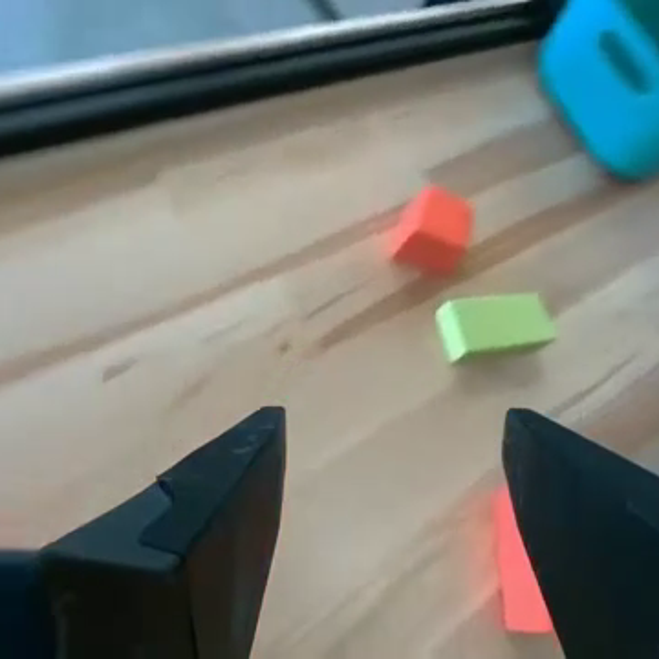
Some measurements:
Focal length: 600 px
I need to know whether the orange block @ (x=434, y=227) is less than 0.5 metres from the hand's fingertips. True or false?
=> True
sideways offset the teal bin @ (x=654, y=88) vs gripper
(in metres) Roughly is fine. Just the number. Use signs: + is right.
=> +0.17
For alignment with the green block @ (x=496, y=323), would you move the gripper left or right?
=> right
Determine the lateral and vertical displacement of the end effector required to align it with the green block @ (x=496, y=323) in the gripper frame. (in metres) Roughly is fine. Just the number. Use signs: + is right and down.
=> [+0.06, +0.04]
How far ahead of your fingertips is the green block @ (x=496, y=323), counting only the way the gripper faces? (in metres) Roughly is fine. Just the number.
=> 0.20
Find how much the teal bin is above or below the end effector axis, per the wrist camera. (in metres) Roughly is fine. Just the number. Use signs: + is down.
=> -0.07
